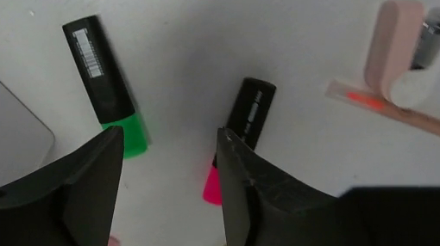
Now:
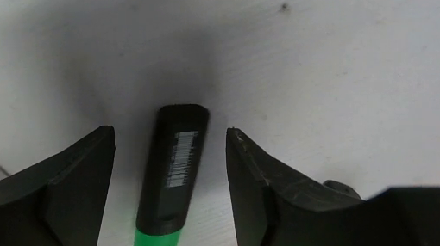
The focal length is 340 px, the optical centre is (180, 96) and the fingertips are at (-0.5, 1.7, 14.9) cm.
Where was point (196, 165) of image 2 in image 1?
[108, 57]
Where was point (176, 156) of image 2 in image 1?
[82, 50]
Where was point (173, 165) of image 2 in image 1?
[85, 58]
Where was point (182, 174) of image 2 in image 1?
[96, 64]
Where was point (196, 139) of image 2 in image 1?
[89, 35]
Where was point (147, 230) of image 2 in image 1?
[103, 119]
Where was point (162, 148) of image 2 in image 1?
[73, 48]
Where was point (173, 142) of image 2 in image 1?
[74, 40]
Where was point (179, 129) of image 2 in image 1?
[73, 30]
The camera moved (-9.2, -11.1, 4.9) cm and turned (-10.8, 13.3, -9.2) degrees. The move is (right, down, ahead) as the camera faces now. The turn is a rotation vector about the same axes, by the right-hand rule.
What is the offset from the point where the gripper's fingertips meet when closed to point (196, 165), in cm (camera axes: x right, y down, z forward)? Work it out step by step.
Match in image 1: (108, 57)
Lens distortion: small
Corrected for the turn = (108, 57) rotated by (10.8, -13.3, 9.2) degrees = (28, -36)
Parallax in y = -36 - 165 = -201 px
Pixels from centre = -36 - 96 = -132 px
Depth = (focal length × move down - pixels from centre × move ahead) / parallax = (340 × (-11.1) - (-132) × 4.9) / (-201) = (-3774 - (-646.8)) / (-201) = -3127.2 / (-201) = 15.6 cm
Right of the camera = (x - centre x) × depth / focal length = (196 - 180) × 15.6 / 340 = 0.7 cm
Down from the camera = (y - centre y) × depth / focal length = (165 - 96) × 15.6 / 340 = 3.2 cm
Offset = (right, down, depth) - fingertips = (0.7, 3.2, 15.6) - (-0.5, 1.7, 14.9) = (1.2, 1.5, 0.7) cm
Between the fingers? maybe
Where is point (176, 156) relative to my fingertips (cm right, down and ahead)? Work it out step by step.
Match in image 1: (82, 50)
Lens distortion: small
Corrected for the turn = (82, 50) rotated by (10.8, -13.3, 9.2) degrees = (-3, -51)
Parallax in y = -51 - 156 = -207 px
Pixels from centre = -51 - 96 = -147 px
Depth = (focal length × move down - pixels from centre × move ahead) / parallax = (340 × (-11.1) - (-147) × 4.9) / (-207) = (-3774 - (-720.3)) / (-207) = -3053.7 / (-207) = 14.8 cm
Right of the camera = (x - centre x) × depth / focal length = (176 - 180) × 14.8 / 340 = -0.2 cm
Down from the camera = (y - centre y) × depth / focal length = (156 - 96) × 14.8 / 340 = 2.6 cm
Offset = (right, down, depth) - fingertips = (-0.2, 2.6, 14.8) - (-0.5, 1.7, 14.9) = (0.3, 0.9, -0.1) cm
Between the fingers? yes
